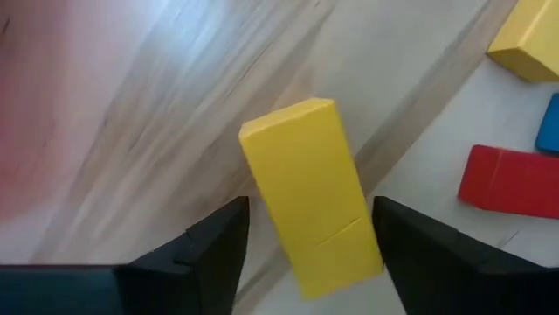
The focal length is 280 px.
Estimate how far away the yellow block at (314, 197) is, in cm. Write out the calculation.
Physical size ≈ 2.8 cm
Opposite edges: (269, 214), (359, 181)
Size in the image = √((359 − 269)² + (214 − 181)²) = 96 px
Distance = focal length × physical size ÷ size in the image = 280 × 2.8 ÷ 96 = 8.2 cm
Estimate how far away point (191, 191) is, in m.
0.110
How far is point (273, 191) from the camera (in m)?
0.081
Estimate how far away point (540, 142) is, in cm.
11.6
